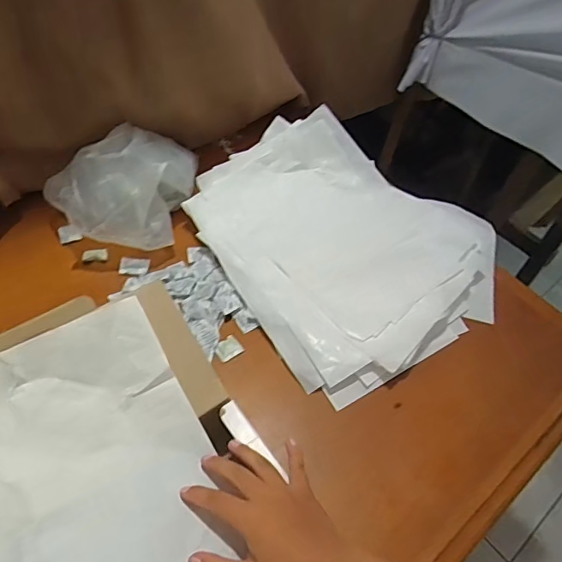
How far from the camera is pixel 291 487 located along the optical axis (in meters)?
0.424

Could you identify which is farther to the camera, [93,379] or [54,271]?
[54,271]

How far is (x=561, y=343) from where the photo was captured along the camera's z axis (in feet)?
2.185

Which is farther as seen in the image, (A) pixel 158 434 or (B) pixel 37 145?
(B) pixel 37 145

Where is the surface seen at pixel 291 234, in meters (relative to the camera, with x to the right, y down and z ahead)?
(0.016, -0.071, 0.736)

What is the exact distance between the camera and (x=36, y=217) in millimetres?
756

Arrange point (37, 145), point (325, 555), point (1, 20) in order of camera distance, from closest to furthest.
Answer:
point (325, 555) < point (1, 20) < point (37, 145)

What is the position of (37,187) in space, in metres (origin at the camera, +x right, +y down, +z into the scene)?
(-0.370, -0.142, 0.739)

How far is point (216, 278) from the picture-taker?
2.332 feet

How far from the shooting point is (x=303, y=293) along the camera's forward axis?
0.678 metres

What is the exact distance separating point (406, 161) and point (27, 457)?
1583 millimetres

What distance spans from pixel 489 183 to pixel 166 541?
4.668 ft

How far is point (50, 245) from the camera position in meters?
0.731

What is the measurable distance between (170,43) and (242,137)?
0.887 ft

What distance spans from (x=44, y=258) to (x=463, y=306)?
2.016 feet

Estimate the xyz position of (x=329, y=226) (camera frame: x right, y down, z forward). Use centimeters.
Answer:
(7.5, -8.5, 75.7)

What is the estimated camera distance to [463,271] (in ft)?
2.318

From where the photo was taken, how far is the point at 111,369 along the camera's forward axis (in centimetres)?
46.7

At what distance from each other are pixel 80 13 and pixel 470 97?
823mm

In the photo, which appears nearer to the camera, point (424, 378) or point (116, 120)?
point (424, 378)

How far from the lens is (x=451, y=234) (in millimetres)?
736

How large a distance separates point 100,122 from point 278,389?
0.459 metres

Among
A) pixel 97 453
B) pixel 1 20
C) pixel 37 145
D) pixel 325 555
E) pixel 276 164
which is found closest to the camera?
pixel 325 555
